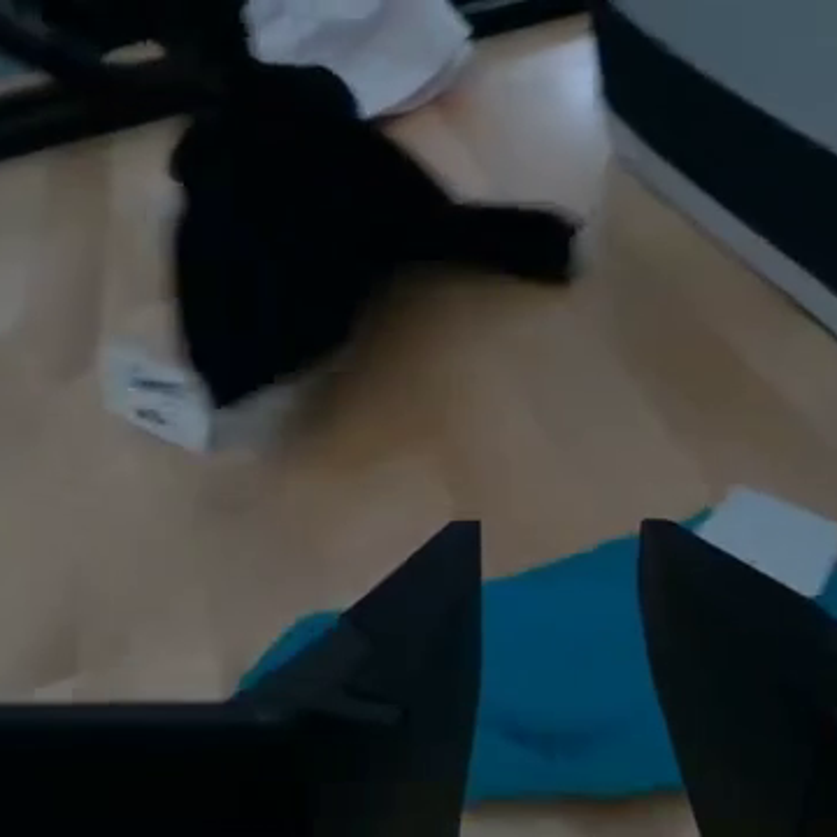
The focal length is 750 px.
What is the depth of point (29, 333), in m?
0.382
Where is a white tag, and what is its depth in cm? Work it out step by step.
Pixel: (789, 542)
Endpoints: (722, 505), (834, 567)
Apparent size = √((834 − 722)² + (567 − 505)²) = 128 px
Real size ≈ 3.6 cm
Distance = focal length × real size ÷ apparent size = 750 × 3.6 ÷ 128 = 21.1 cm
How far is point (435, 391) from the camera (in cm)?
31.8
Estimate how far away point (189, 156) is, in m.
0.305
